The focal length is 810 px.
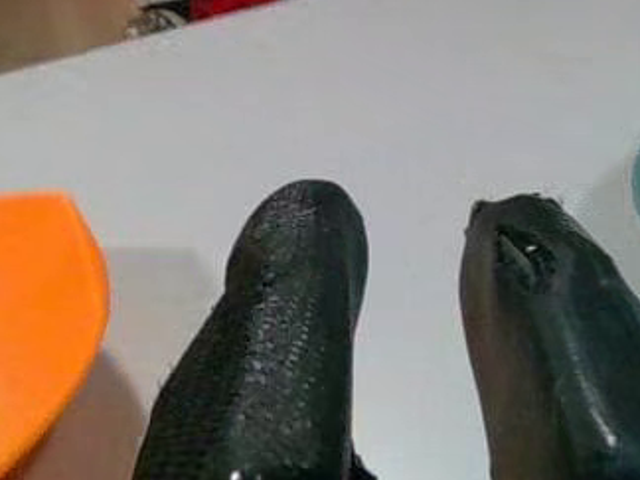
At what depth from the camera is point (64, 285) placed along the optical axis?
0.279 meters

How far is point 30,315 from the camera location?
289 mm

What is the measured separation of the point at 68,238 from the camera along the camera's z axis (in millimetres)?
286

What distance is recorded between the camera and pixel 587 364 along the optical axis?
0.065 meters

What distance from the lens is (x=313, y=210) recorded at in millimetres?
85

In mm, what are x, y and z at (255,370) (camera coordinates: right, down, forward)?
(-5, 10, 65)

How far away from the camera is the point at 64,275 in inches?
11.05

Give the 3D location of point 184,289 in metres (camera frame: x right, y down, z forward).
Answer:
(-0.056, 0.020, 0.342)

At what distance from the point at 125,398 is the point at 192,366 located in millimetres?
238

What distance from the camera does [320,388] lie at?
0.215 feet

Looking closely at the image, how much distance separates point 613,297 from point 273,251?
0.031 m

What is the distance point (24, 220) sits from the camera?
0.303 m

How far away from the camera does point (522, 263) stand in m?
0.078

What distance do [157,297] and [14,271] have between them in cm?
6.1

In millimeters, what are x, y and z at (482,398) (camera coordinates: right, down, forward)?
(18, 17, 90)
